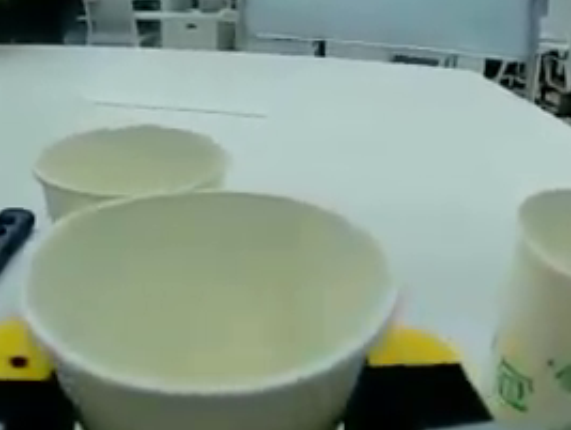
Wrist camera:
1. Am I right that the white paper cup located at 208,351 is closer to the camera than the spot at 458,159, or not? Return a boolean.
true
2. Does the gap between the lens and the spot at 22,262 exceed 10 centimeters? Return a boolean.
true
